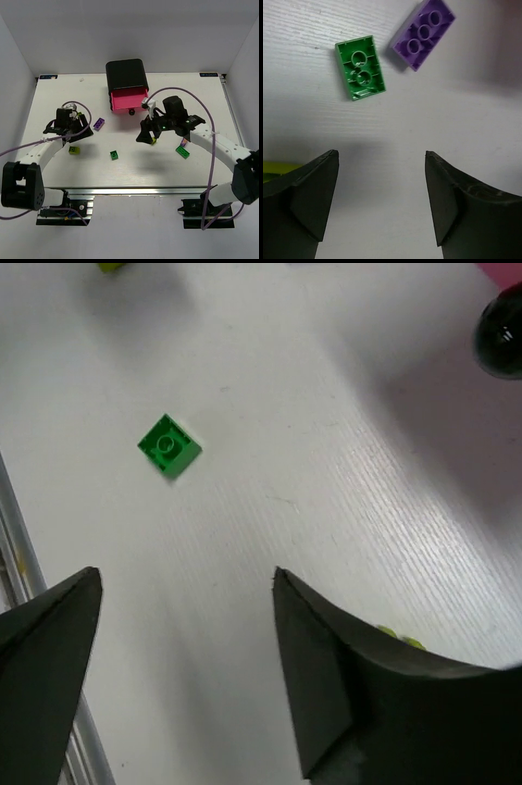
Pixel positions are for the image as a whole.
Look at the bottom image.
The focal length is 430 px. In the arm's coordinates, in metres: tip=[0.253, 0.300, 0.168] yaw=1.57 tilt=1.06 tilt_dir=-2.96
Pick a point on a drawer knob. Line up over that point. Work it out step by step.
Drawer knob: pixel (514, 334)
Spot straight below the gripper: (265, 585)
Error right in the picture ≈ 0.111 m
Error up in the picture ≈ 0.082 m
Picture right, in the arm's axes = (cos(yaw), sin(yaw)) = (cos(1.57), sin(1.57)) = (0.001, 1.000)
Picture up, in the arm's axes = (-sin(yaw), cos(yaw)) = (-1.000, 0.001)
Move = error right · picture right + error up · picture up = 0.111 · (0.001, 1.000) + 0.082 · (-1.000, 0.001) = (-0.082, 0.111) m
New position = tip + move = (0.253, 0.300) + (-0.082, 0.111) = (0.171, 0.411) m
Distance to move = √((-0.082)² + 0.111²) = 0.138 m
Lined up already (within 0.02 m)? 0.138 ≥ 0.02, so no
